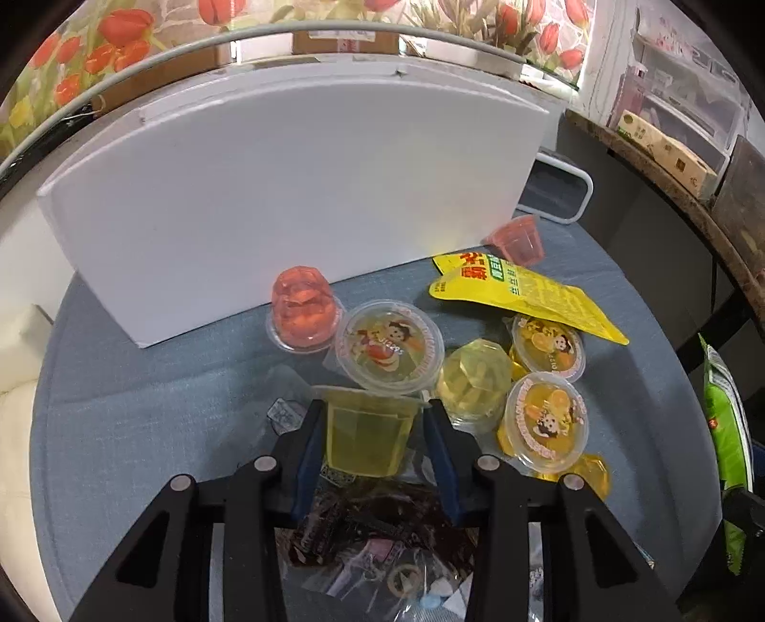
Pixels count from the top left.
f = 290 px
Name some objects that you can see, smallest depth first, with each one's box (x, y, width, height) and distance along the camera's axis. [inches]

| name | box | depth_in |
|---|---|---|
| clear plastic candy bag | [277, 478, 200, 144] | 3.7 |
| white box | [38, 60, 509, 287] | 4.0 |
| red jelly cup | [266, 266, 77, 88] | 5.7 |
| yellow snack packet | [429, 252, 200, 93] | 5.8 |
| red jelly cup | [484, 215, 61, 52] | 7.4 |

